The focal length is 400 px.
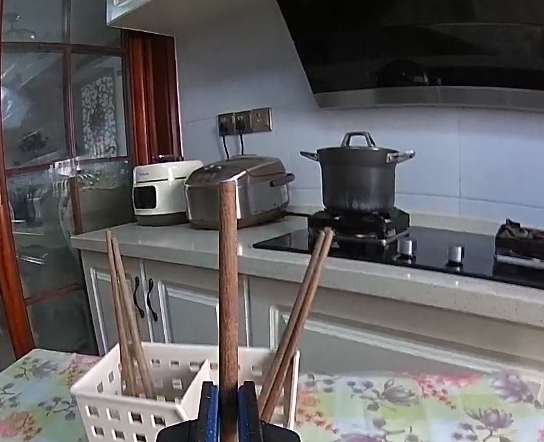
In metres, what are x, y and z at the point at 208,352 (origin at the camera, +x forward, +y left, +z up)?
(0.298, 0.049, -0.102)

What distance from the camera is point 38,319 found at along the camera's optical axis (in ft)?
4.473

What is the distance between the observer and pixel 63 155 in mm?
1450

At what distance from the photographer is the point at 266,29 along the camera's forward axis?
4.686ft

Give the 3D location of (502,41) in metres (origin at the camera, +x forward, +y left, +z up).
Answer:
(0.837, -0.592, 0.484)

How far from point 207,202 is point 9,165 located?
30.67 inches

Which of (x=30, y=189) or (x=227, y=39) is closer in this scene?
(x=30, y=189)

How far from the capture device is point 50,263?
1417 mm

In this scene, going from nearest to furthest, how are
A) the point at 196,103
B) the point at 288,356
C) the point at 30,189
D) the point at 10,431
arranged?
the point at 288,356, the point at 10,431, the point at 30,189, the point at 196,103

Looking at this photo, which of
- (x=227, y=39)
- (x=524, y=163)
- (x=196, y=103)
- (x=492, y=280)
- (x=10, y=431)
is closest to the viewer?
(x=10, y=431)

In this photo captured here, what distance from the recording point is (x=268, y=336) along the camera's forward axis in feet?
2.893

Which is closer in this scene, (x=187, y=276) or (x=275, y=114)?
(x=187, y=276)

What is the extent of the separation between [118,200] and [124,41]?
0.745 meters

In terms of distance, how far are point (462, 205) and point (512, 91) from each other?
386mm

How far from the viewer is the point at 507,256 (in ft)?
2.463

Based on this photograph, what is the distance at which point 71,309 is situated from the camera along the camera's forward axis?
149.7 centimetres

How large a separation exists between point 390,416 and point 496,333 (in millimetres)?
291

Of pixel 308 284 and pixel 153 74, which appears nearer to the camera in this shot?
pixel 308 284

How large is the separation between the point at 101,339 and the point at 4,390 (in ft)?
3.070

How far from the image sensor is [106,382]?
27.0 centimetres

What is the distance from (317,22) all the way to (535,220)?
32.81 inches

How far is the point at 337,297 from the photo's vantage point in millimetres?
759

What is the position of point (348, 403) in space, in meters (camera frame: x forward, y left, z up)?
(0.453, -0.099, -0.220)
